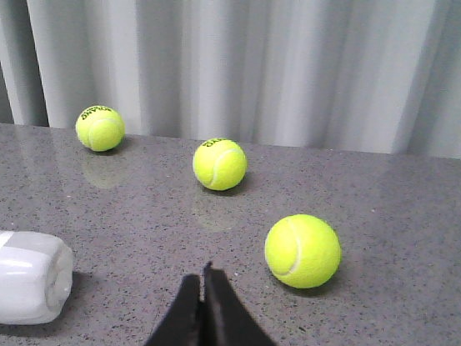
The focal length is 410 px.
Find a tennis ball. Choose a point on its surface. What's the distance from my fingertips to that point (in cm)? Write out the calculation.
Where the fingertips would meet: pixel (208, 303), depth ≈ 11.7 cm
Tennis ball: pixel (303, 248), depth ≈ 35.3 cm
Ahead = object depth - fingertip depth = 35.3 - 11.7 = 23.6 cm
Right of the fingertips ≈ 8.8 cm
Down from the fingertips ≈ 1.7 cm
Total distance = √(ahead² + right² + down²) = √(23.6² + 8.8² + 1.7²) = 25.2 cm
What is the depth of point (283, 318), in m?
0.35
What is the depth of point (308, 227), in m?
0.36
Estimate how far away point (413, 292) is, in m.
0.38
